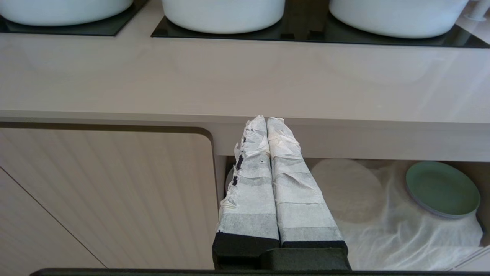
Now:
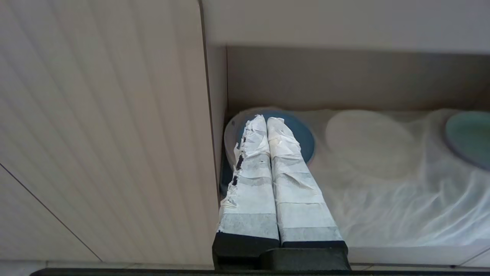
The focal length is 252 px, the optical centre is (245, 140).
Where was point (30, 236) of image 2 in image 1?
[65, 265]
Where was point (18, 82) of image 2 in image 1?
[82, 178]
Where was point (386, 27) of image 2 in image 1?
[334, 150]
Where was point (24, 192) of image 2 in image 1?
[68, 237]
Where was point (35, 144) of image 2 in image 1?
[85, 209]
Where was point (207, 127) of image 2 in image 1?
[213, 201]
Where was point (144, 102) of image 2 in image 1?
[169, 188]
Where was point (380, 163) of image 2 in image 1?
[351, 207]
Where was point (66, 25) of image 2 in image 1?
[121, 152]
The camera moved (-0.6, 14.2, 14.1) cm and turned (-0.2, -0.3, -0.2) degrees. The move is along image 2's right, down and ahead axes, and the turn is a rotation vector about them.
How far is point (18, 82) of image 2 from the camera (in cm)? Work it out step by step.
Same point in image 1: (82, 178)
Lens distortion: small
Corrected for the turn = (82, 178) rotated by (0.2, 0.3, 0.2) degrees = (84, 176)
Parallax in y = 176 - 82 = 94 px
Pixels from centre = 176 - 140 = 36 px
Depth = (focal length * move down - pixels from centre * move ahead) / parallax = (252 * 14.2 - 36 * 14.1) / 94 = (3578.4 - 507.6) / 94 = 3070.8 / 94 = 32.7 cm
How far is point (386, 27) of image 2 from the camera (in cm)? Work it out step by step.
Same point in image 1: (334, 150)
Lens distortion: small
Corrected for the turn = (334, 150) rotated by (0.2, 0.3, 0.2) degrees = (335, 149)
Parallax in y = 149 - 27 = 122 px
Pixels from centre = 149 - 140 = 9 px
Depth = (focal length * move down - pixels from centre * move ahead) / parallax = (252 * 14.2 - 9 * 14.1) / 122 = (3578.4 - 126.9) / 122 = 3451.5 / 122 = 28.3 cm
